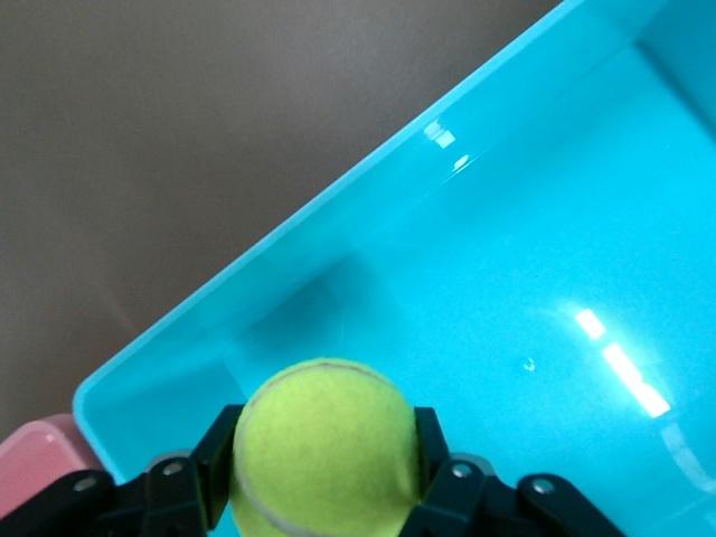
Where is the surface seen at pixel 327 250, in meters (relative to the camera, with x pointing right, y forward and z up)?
(-0.018, 0.236, 0.011)

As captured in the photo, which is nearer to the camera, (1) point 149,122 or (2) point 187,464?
(2) point 187,464

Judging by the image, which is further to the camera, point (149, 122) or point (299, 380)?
point (149, 122)

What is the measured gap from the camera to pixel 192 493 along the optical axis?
104mm

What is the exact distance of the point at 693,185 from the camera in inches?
9.26

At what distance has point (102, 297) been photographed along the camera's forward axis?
29.7 centimetres

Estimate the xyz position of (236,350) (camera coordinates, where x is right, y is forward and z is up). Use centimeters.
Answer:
(-8.1, 28.2, -5.3)

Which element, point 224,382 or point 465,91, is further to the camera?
point 224,382

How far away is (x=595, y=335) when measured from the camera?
247 millimetres

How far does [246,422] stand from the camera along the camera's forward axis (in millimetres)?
135

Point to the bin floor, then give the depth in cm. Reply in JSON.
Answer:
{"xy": [537, 281], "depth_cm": 25.1}

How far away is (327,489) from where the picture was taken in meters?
0.124

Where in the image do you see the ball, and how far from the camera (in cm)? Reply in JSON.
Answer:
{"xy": [326, 449], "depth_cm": 12.8}

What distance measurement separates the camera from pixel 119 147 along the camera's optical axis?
290mm

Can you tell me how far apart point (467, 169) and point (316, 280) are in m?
0.114

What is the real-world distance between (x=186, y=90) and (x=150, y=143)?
4.3cm

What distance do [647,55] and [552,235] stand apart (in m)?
0.105

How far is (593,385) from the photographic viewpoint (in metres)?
0.249
